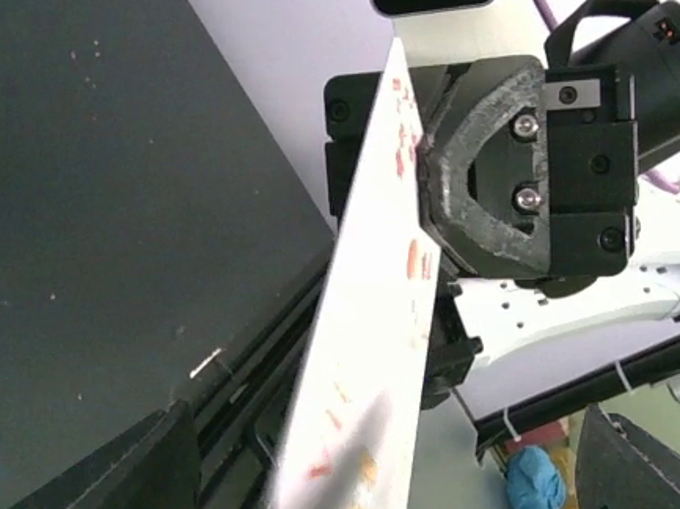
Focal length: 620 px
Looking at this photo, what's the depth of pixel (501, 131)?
6.7 inches

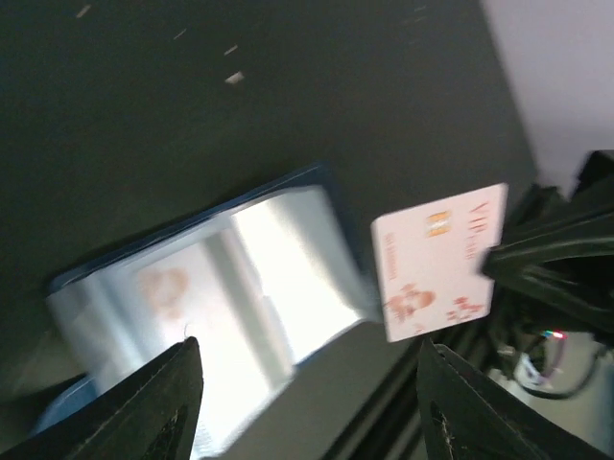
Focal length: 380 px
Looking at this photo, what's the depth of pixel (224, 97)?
8.4 inches

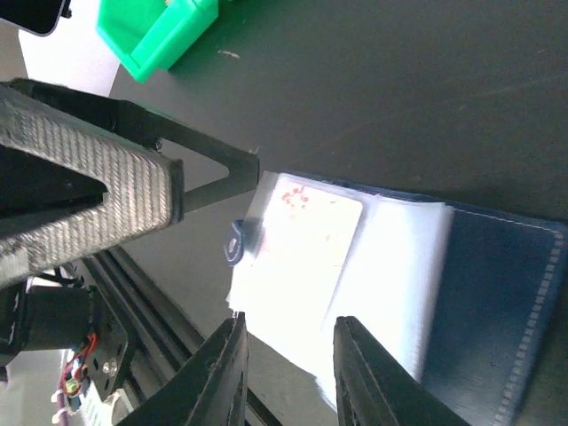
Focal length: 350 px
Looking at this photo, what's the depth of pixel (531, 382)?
4.8 inches

